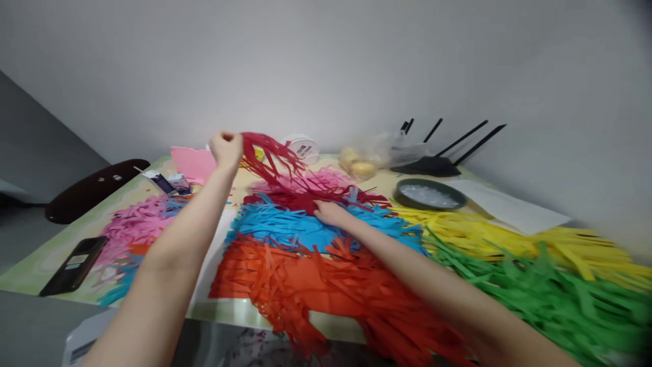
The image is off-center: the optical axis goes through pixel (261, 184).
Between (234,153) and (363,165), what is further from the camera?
(363,165)

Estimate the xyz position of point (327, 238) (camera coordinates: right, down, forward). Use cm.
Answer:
(17.3, 18.8, 42.8)

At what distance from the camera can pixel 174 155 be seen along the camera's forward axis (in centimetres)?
64.5

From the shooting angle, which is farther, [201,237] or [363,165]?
[363,165]

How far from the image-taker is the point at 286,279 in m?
0.348

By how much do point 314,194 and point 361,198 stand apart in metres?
0.153

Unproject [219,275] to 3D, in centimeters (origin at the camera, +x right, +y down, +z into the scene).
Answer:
(-9.8, 27.8, 37.5)

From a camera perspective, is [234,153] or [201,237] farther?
[234,153]

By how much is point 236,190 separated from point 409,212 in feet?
1.872

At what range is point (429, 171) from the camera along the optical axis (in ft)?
2.193

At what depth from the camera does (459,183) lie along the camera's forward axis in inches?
24.74

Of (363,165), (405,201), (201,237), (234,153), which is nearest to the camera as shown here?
(201,237)

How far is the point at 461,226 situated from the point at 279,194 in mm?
471

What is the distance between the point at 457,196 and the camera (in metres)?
0.486

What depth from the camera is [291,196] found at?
1.742 ft

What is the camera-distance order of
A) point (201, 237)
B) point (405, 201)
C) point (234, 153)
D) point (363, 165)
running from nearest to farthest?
1. point (201, 237)
2. point (234, 153)
3. point (405, 201)
4. point (363, 165)

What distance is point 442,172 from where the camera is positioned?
26.11 inches

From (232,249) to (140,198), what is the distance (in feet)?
1.646

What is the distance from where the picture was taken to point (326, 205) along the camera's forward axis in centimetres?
42.9

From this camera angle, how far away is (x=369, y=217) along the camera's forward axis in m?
0.436

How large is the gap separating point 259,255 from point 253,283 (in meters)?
0.071

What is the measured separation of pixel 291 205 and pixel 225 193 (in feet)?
0.946

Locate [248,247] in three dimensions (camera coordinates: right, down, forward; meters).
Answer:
(-0.033, 0.208, 0.406)
